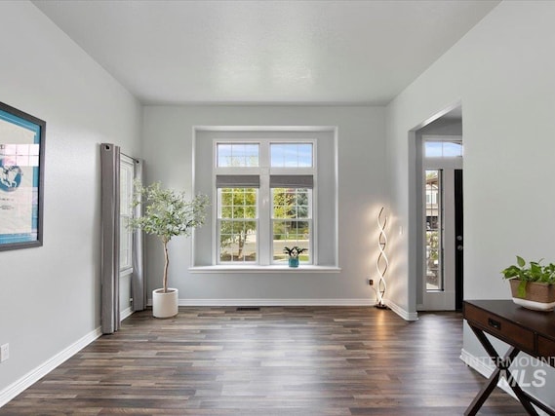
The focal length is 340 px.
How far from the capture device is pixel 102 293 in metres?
3.87

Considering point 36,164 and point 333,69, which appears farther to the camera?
point 333,69

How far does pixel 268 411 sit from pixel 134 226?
2.97 metres

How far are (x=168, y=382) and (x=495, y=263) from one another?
9.39ft

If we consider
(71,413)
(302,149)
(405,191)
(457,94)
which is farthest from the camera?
(302,149)

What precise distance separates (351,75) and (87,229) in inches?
138

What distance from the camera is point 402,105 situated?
4.74 meters

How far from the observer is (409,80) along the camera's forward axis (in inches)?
171

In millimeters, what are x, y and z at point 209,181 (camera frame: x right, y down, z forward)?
(-1108, -426, 5548)

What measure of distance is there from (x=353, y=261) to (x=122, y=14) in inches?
167

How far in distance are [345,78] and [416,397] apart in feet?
11.3

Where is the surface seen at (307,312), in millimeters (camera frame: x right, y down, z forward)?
(428, 1486, 4893)

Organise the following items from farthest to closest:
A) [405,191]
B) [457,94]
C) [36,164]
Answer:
[405,191] > [457,94] > [36,164]

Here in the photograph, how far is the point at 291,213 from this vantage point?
5656 millimetres

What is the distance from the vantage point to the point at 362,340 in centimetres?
377

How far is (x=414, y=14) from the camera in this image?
2902mm

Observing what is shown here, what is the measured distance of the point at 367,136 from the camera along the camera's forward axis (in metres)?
5.37

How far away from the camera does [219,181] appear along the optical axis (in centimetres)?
552

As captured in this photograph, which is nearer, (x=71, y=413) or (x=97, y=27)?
(x=71, y=413)

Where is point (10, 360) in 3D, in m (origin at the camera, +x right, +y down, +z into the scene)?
(-1.99, 1.14, 2.53)

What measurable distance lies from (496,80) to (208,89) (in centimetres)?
326

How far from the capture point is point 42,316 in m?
2.90

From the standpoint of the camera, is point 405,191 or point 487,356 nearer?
point 487,356
